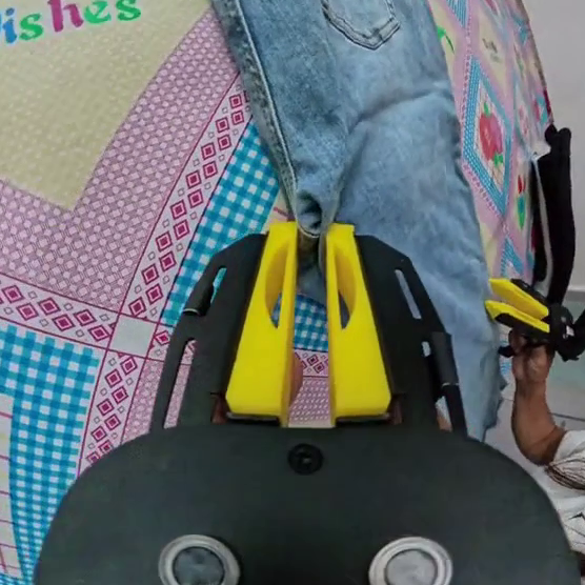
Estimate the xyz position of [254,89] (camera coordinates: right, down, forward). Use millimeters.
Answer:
(-23, -110, 137)

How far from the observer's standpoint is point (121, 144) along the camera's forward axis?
0.388 feet

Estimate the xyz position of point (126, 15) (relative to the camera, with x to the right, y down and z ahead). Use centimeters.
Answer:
(-9.3, -13.8, 9.5)

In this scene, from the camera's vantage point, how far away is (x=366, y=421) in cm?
6.7

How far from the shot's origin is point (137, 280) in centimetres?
13.9

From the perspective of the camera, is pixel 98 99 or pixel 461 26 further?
pixel 461 26

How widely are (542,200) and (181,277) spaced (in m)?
0.946

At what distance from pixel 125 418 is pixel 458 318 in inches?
12.70

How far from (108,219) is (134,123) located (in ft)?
0.160

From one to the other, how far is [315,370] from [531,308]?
0.367 m

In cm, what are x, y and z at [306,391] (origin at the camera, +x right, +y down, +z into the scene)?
(1.0, 7.6, 22.3)

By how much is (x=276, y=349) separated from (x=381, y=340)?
0.094ft

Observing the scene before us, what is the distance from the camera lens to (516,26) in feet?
1.878

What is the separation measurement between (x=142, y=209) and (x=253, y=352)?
0.101 metres

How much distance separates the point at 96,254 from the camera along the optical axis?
0.125m

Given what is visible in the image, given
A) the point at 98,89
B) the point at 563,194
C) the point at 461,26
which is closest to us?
the point at 98,89

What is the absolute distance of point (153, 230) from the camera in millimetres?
139

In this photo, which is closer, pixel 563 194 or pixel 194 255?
pixel 194 255

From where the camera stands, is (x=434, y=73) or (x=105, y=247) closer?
(x=105, y=247)

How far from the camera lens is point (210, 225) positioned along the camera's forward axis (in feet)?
0.514

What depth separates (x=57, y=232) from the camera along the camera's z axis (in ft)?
0.363

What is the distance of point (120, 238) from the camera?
0.130 m

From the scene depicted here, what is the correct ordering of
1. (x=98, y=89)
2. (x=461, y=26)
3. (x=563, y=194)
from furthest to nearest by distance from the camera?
(x=563, y=194) > (x=461, y=26) > (x=98, y=89)
